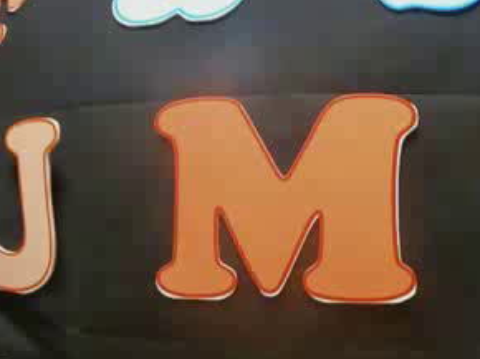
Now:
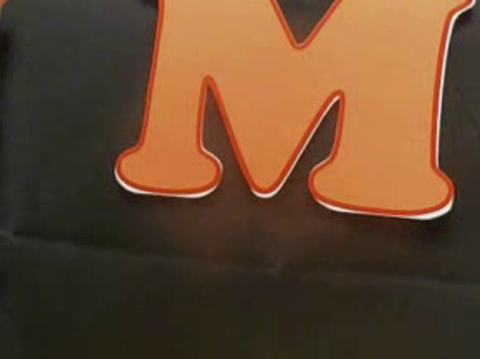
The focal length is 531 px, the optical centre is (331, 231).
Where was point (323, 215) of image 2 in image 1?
[317, 306]
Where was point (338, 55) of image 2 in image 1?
[314, 182]
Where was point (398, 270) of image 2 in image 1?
[381, 343]
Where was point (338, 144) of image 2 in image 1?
[322, 252]
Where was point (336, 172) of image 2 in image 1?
[323, 273]
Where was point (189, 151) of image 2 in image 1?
[210, 264]
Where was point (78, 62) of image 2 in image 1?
[116, 194]
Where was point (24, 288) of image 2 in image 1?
out of view
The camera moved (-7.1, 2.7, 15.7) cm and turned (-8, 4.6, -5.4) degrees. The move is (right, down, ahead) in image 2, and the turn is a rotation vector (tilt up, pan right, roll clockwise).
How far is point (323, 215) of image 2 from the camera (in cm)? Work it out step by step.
Same point in image 1: (317, 306)
Lens distortion: too large to triangulate
Depth by eye ≈ 54.7 cm
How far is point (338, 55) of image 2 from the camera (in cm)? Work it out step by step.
Same point in image 1: (314, 182)
Lens distortion: too large to triangulate
Depth by eye ≈ 51.3 cm
